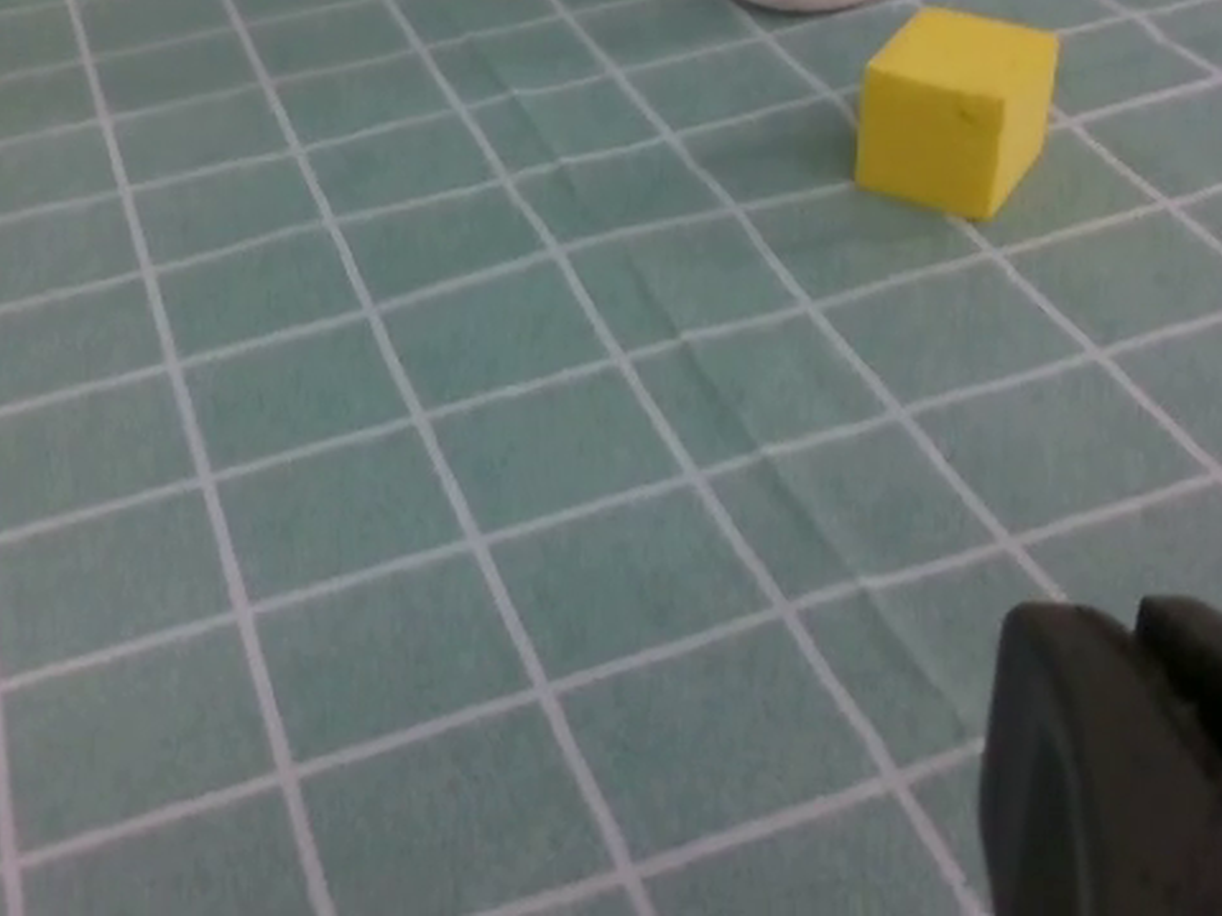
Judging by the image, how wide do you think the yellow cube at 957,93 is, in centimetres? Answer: 5.1 centimetres
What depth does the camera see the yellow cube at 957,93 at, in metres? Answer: 0.382 metres
